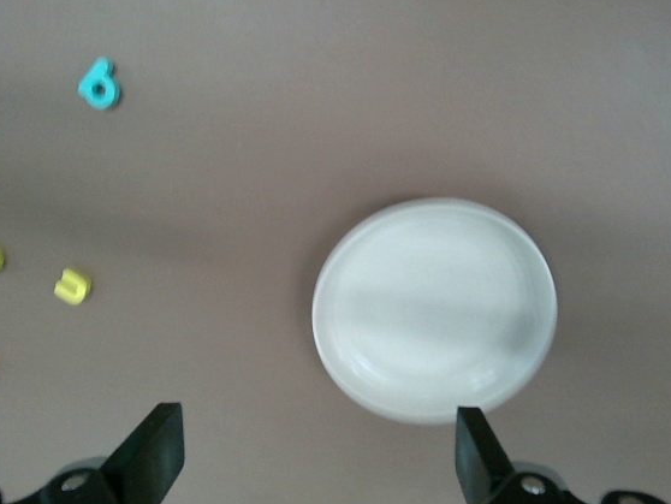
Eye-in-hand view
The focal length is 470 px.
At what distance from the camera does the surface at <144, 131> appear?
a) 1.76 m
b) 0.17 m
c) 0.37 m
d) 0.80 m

c)

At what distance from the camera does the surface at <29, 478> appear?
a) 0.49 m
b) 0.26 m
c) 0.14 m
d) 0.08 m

a)

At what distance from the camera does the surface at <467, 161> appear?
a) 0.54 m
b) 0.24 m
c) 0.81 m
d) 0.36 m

d)

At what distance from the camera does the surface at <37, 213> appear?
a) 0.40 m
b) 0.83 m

a)

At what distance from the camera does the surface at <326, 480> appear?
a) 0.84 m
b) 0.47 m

b)

